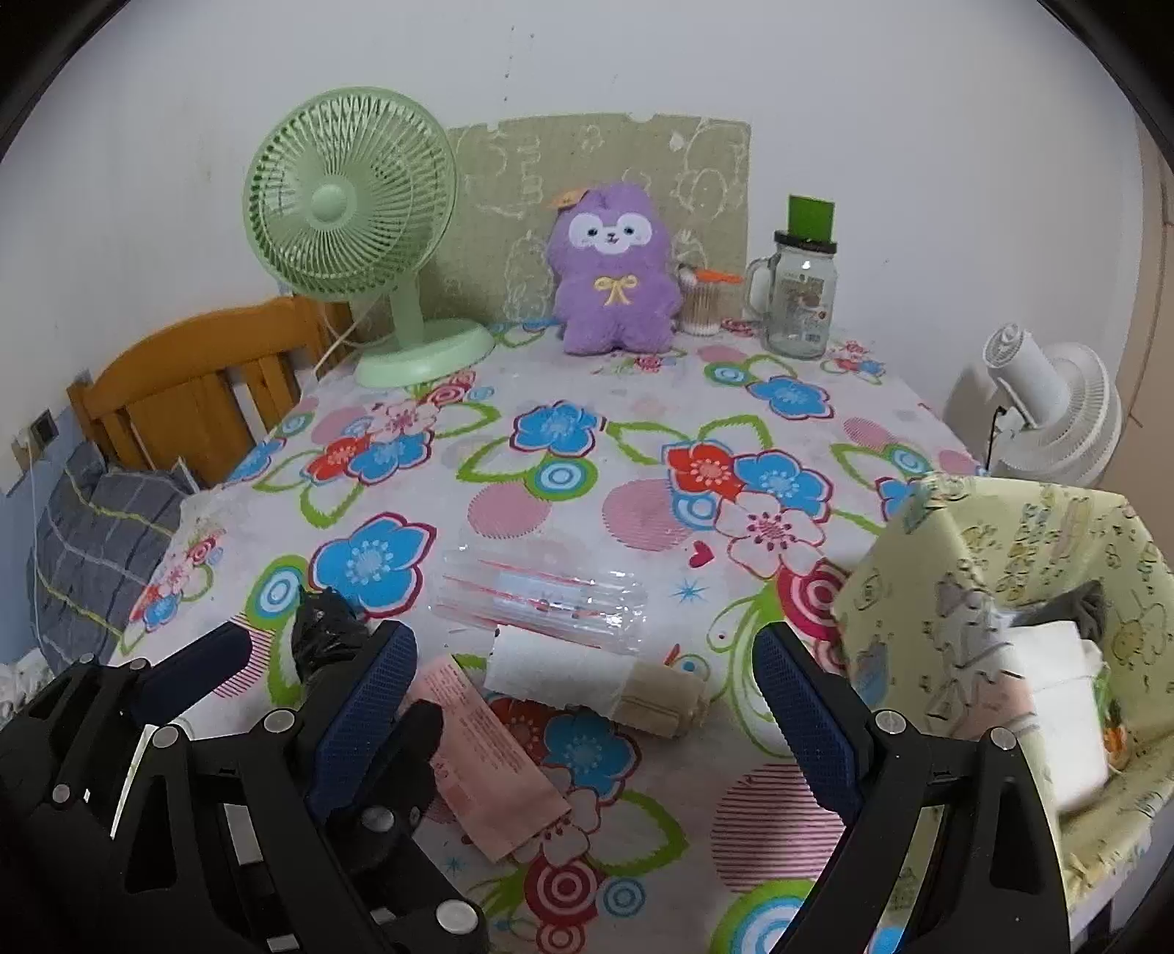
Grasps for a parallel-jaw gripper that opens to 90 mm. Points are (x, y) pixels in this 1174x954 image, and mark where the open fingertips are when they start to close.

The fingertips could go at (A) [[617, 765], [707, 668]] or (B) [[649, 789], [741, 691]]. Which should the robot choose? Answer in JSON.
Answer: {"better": "A", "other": "slips"}

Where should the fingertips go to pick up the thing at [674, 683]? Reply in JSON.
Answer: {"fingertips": [[578, 746], [609, 642]]}

